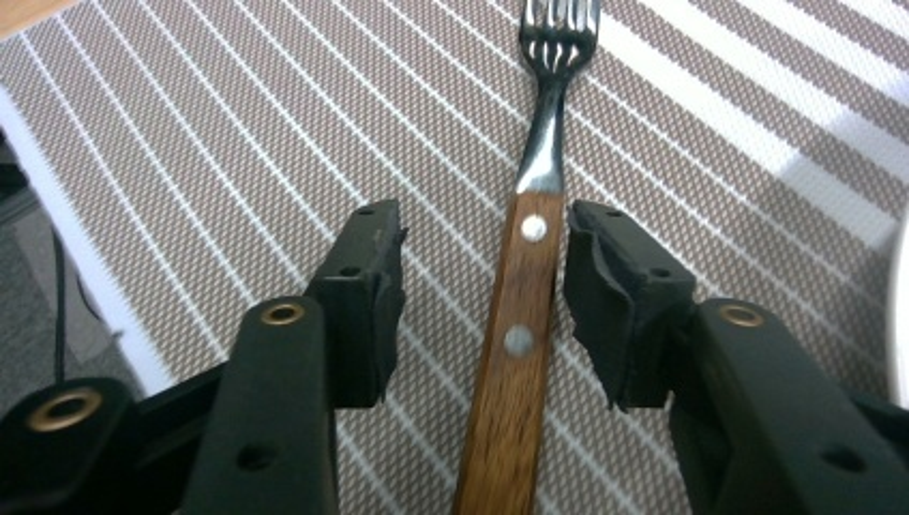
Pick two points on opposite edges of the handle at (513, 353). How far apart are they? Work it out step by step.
Real span ≈ 1.3 cm
Endpoints: (483, 349), (546, 358)
Apparent span = √((546 − 483)² + (358 − 349)²) = 64 px
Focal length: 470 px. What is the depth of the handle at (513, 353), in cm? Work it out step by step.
Distance from the camera = focal length × real span / apparent span = 470 × 1.3 / 64 = 9.5 cm
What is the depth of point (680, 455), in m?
0.074
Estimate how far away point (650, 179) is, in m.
0.124
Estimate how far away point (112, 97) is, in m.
0.145
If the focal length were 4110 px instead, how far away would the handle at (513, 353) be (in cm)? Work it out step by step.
Distance from the camera = focal length × real span / apparent span = 4110 × 1.3 / 64 = 83.5 cm
